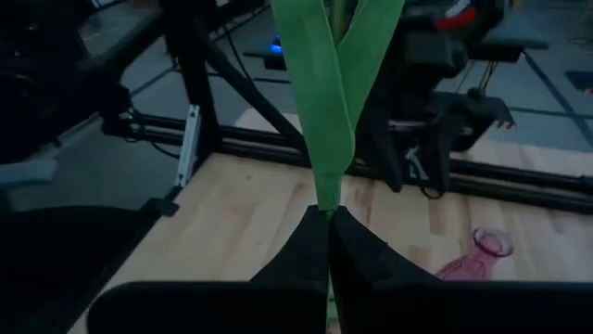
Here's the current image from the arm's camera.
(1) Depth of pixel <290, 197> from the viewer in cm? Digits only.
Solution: 51.3
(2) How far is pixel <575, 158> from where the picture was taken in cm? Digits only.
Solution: 55.5
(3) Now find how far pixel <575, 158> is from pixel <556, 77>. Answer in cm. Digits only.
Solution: 287.5
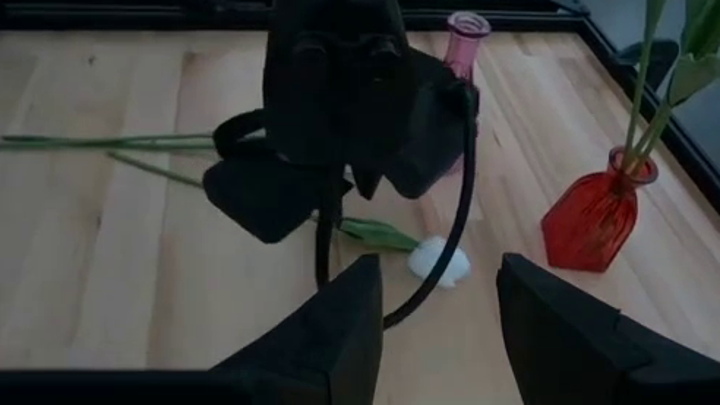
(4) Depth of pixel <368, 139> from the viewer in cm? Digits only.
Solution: 19.5
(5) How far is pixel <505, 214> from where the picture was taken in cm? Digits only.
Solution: 42.4
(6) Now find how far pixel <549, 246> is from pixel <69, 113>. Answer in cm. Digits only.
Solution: 45.5
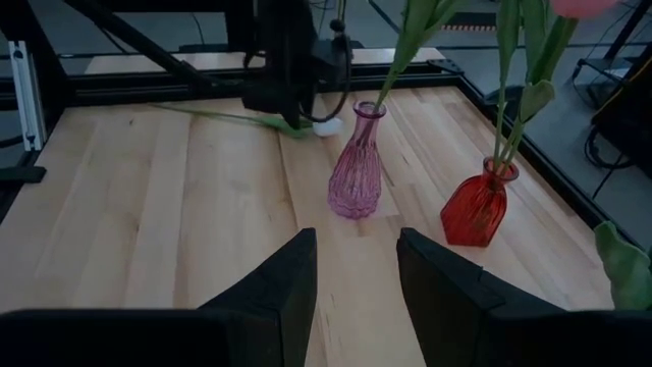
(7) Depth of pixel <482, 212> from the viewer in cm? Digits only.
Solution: 36.8
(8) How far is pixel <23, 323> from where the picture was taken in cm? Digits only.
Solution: 3.4
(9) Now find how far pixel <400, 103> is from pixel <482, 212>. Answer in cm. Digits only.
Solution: 31.1
